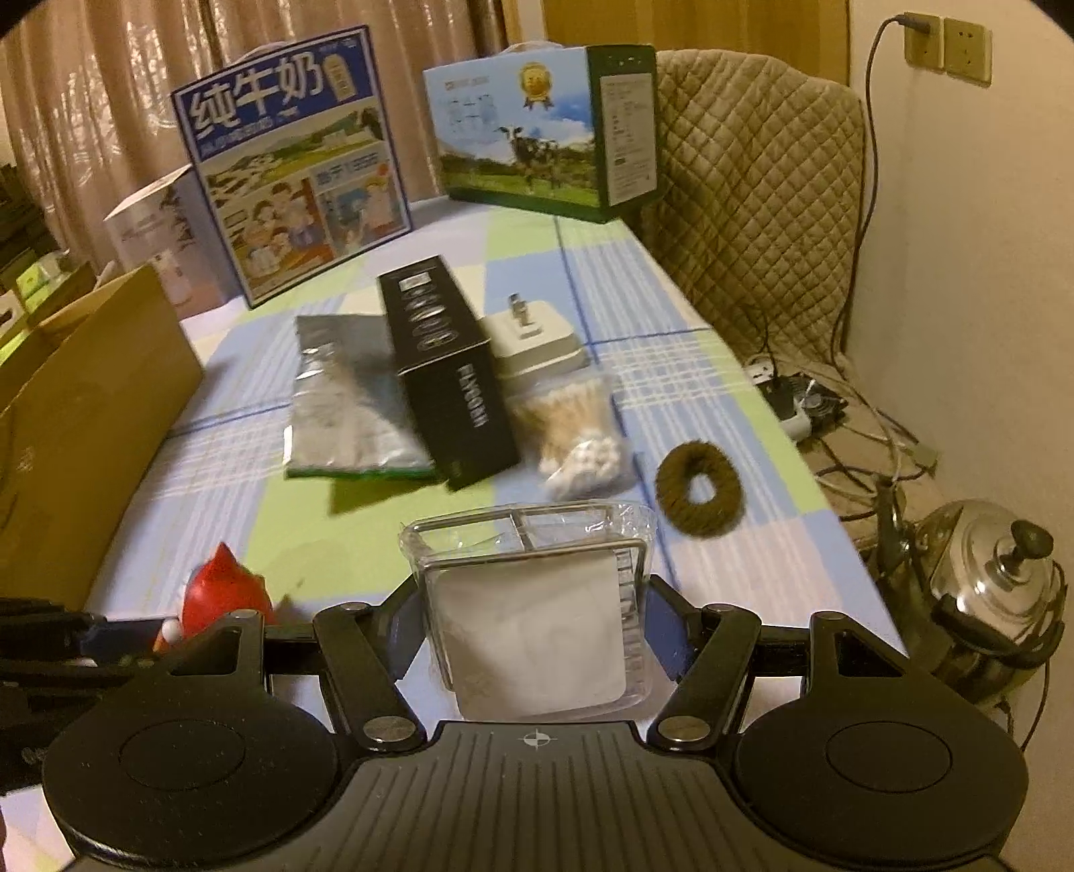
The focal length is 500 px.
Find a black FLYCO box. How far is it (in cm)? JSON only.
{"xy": [445, 367], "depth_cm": 21.7}
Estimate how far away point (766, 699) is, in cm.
15.0
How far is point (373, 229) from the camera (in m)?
0.532
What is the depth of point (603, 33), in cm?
50.0
